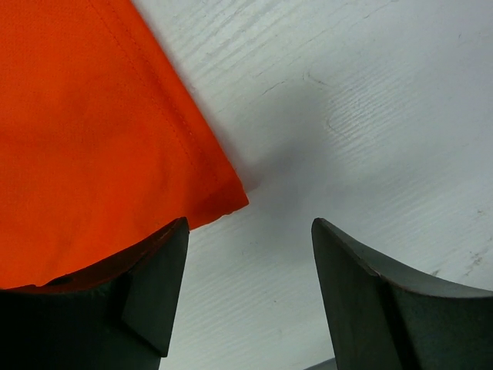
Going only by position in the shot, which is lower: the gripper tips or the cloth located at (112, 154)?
the gripper tips
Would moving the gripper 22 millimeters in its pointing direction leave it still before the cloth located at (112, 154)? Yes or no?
yes
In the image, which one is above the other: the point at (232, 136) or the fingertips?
the point at (232, 136)
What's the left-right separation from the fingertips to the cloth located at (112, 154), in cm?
7 to the left
